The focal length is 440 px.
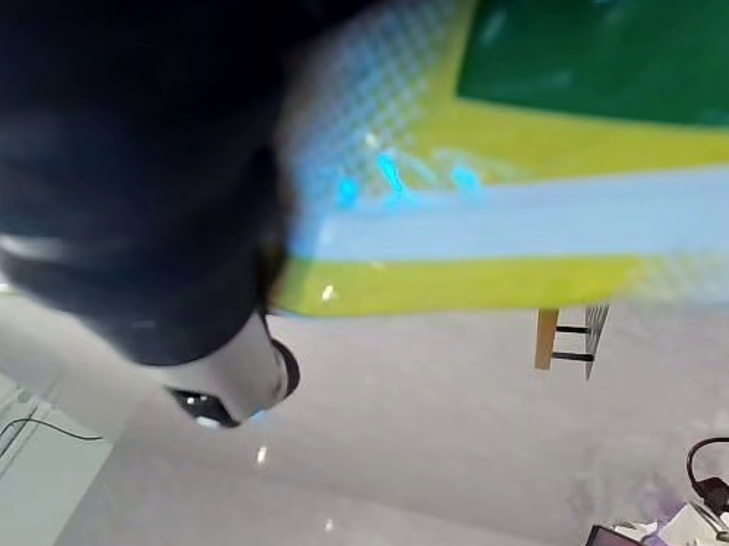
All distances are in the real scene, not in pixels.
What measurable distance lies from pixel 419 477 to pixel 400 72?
45.30 inches

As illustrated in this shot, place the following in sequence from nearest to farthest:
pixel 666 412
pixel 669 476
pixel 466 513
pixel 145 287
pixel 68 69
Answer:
pixel 68 69, pixel 145 287, pixel 666 412, pixel 669 476, pixel 466 513

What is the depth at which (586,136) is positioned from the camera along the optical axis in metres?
0.069

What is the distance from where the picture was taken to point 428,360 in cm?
71.2

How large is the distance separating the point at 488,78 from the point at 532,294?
41mm

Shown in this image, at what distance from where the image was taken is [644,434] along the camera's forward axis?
2.317 feet

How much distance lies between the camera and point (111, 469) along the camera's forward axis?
5.033ft

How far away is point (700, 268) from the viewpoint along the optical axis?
77 millimetres

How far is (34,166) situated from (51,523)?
6.270 feet

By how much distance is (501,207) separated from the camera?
7.8 cm

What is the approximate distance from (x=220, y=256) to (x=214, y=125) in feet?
0.079

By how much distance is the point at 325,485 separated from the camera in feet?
4.305

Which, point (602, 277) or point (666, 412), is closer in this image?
point (602, 277)

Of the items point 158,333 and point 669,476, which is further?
point 669,476

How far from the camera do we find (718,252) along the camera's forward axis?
0.244 ft

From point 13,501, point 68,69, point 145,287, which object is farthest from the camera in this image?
point 13,501

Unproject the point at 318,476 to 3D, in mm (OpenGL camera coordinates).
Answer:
(-133, -587, -1268)

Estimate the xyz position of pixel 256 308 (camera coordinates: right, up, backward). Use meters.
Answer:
(-0.023, -0.007, -0.092)

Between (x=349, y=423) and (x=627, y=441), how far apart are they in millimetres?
518

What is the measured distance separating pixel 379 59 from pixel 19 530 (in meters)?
2.003

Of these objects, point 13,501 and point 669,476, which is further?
point 13,501

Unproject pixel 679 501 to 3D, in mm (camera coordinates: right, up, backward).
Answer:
(574, -416, -810)

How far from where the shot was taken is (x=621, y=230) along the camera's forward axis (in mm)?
75
